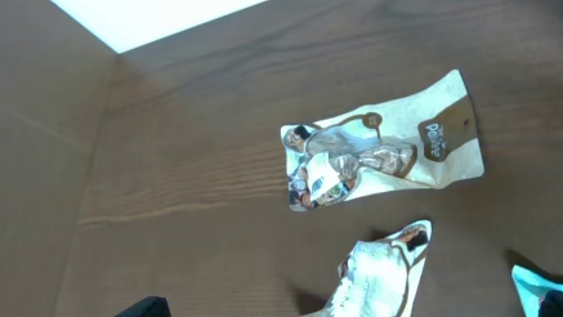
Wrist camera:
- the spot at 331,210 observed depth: 486 mm
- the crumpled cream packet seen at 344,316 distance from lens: 367 mm
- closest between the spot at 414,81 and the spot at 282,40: The spot at 414,81
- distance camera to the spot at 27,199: 651 mm
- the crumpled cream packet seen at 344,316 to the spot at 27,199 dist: 518 mm
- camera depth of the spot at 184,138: 660 mm
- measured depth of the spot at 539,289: 325 mm
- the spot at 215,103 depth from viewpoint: 659 mm
